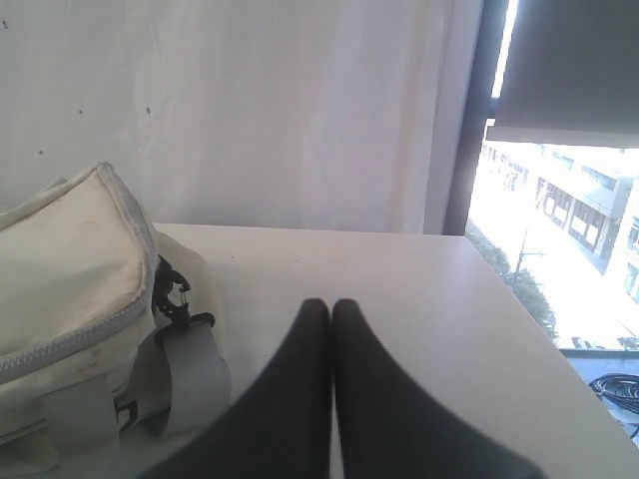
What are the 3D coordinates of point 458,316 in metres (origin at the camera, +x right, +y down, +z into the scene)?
(0.156, 0.110, 0.551)

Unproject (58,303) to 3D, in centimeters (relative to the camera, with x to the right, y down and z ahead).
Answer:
(-18.1, 6.0, 34.7)

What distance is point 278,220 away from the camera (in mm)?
808

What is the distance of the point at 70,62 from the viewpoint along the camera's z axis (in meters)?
0.700

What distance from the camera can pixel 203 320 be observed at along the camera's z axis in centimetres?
43.1

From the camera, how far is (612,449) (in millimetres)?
381

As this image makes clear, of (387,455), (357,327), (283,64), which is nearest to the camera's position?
(387,455)

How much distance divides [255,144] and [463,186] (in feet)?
1.827

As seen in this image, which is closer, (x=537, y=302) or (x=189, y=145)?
(x=189, y=145)

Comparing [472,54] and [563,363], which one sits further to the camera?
[472,54]

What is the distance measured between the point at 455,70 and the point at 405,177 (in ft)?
0.831

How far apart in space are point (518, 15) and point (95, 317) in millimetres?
969

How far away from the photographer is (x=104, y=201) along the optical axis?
44.6cm

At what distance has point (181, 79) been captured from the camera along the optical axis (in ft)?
2.358

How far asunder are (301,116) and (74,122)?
332mm

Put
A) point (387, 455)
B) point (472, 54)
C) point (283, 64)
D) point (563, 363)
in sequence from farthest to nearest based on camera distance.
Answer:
1. point (472, 54)
2. point (283, 64)
3. point (563, 363)
4. point (387, 455)

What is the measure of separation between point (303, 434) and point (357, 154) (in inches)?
28.89

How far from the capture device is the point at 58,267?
38.2 centimetres

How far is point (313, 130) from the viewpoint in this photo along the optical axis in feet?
2.506

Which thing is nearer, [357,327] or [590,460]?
[357,327]

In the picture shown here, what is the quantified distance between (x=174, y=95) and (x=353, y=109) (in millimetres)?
269

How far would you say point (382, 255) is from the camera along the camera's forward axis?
2.266ft

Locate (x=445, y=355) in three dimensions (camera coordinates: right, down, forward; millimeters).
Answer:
(124, 134, 482)
